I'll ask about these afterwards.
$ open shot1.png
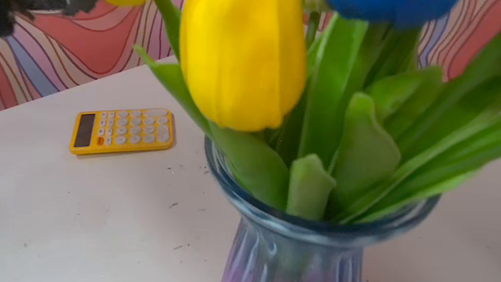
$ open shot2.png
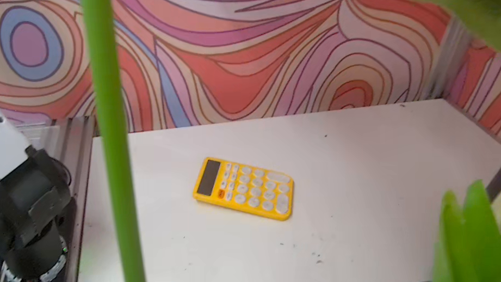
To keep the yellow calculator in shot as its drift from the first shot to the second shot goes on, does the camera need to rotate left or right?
right

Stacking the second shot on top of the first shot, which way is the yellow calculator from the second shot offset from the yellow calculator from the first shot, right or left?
right

